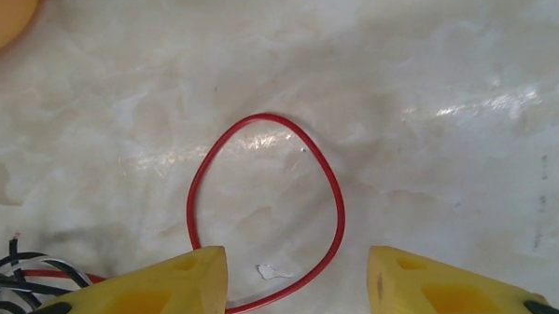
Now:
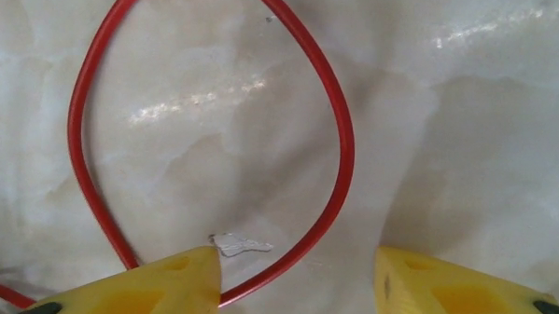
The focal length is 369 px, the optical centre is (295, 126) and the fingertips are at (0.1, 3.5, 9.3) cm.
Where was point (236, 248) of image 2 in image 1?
[271, 275]
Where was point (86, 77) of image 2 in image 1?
[203, 168]
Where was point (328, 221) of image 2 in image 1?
[329, 258]
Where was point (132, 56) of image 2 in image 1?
[228, 160]
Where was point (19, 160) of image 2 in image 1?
[147, 211]
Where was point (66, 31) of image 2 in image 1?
[193, 142]
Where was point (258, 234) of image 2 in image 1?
[284, 267]
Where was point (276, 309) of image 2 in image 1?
out of view
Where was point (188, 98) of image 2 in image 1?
[255, 185]
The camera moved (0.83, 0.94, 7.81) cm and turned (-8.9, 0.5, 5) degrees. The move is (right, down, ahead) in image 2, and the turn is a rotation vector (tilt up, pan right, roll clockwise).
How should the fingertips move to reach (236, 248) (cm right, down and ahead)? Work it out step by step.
Match in image 1: (271, 275)
Lens distortion: small
Corrected for the turn = (271, 275) rotated by (8.9, -0.5, -5) degrees = (279, 213)
Shift in x = 279 − 236 = 43 px
Pixels from centre = 279 − 295 = -16 px
Depth = (focal length × move right − pixels from centre × move ahead) ÷ shift = (369 × 0.83 − (-16) × 7.81) ÷ 43 = (306.27 − (-124.96)) ÷ 43 = 431.23 ÷ 43 = 10.0 cm
Right of the camera = (x − centre x) × depth ÷ focal length = (236 − 295) × 10.0 ÷ 369 = -1.6 cm
Down from the camera = (y − centre y) × depth ÷ focal length = (248 − 126) × 10.0 ÷ 369 = 3.3 cm
From the fingertips = (right, down, depth) − fingertips = (-1.6, 3.3, 10.0) − (0.1, 3.5, 9.3) = (-1.7, -0.2, 0.7) cm
If I closed now, would that point be between the fingertips? maybe
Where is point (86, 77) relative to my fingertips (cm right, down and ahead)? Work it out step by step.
Match in image 1: (203, 168)
Lens distortion: small
Corrected for the turn = (203, 168) rotated by (8.9, -0.5, -5) degrees = (202, 119)
Shift in x = 202 − 86 = 116 px
Pixels from centre = 202 − 295 = -93 px
Depth = (focal length × move right − pixels from centre × move ahead) ÷ shift = (369 × 0.83 − (-93) × 7.81) ÷ 116 = (306.27 − (-726.33)) ÷ 116 = 1032.6 ÷ 116 = 8.9 cm
Right of the camera = (x − centre x) × depth ÷ focal length = (86 − 295) × 8.9 ÷ 369 = -5.0 cm
Down from the camera = (y − centre y) × depth ÷ focal length = (77 − 126) × 8.9 ÷ 369 = -1.2 cm
From the fingertips = (right, down, depth) − fingertips = (-5.0, -1.2, 8.9) − (0.1, 3.5, 9.3) = (-5.1, -4.7, -0.4) cm
If I closed now, would that point be between the fingertips? no
